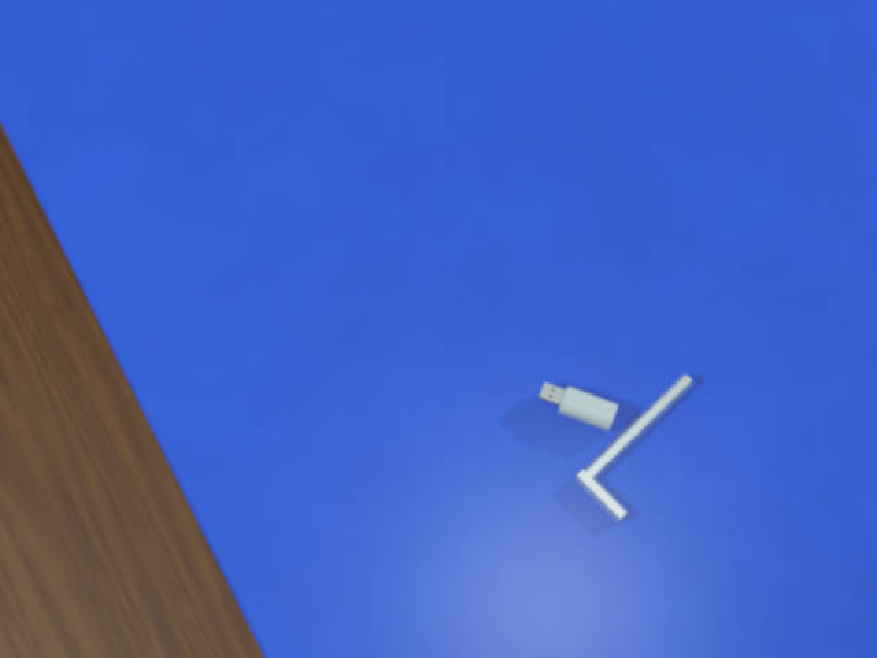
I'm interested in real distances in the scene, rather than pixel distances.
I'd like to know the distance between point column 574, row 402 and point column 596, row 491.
46 millimeters.
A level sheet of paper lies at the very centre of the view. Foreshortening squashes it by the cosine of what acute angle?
17°.
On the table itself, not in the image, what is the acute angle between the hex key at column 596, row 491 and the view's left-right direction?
43°.
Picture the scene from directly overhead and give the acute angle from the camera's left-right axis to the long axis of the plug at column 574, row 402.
22°.
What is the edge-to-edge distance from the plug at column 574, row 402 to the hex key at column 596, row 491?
5 millimeters.
